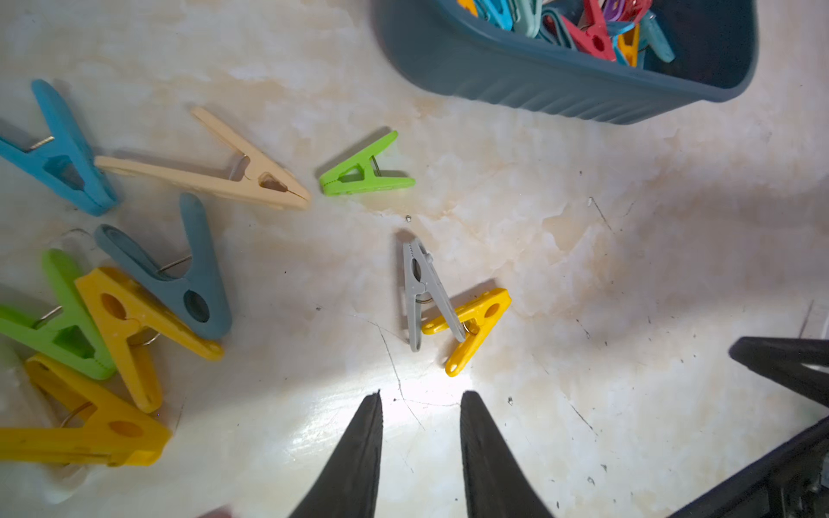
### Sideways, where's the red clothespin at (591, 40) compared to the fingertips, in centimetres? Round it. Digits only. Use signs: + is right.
11

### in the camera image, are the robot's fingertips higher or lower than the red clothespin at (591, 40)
Lower.

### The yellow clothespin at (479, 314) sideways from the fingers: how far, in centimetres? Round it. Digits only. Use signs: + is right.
4

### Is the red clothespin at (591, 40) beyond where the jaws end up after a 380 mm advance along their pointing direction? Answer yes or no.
No.

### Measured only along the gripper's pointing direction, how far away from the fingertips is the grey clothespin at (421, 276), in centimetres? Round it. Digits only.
7

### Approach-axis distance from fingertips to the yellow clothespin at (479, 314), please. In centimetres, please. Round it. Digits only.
7

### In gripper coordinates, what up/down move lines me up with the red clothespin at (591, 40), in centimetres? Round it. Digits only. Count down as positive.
-12

